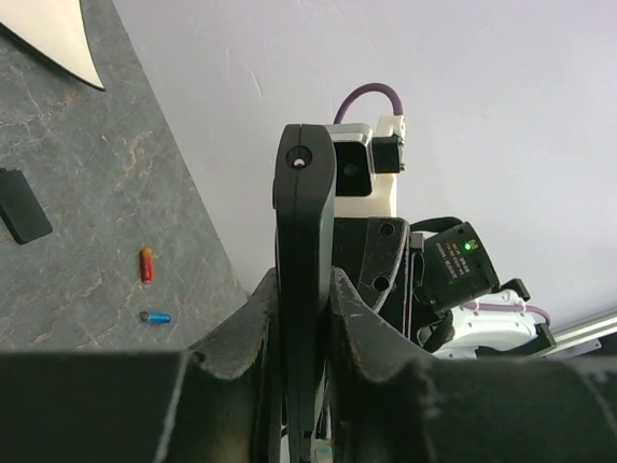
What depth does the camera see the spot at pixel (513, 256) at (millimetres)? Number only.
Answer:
792
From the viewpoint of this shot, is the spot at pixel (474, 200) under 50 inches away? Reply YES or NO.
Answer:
YES
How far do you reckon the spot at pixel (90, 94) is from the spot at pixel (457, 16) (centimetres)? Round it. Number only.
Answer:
59
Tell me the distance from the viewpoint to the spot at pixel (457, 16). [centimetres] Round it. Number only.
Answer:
70
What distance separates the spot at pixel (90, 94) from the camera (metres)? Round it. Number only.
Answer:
0.51
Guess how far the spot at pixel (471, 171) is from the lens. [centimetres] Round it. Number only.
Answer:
76
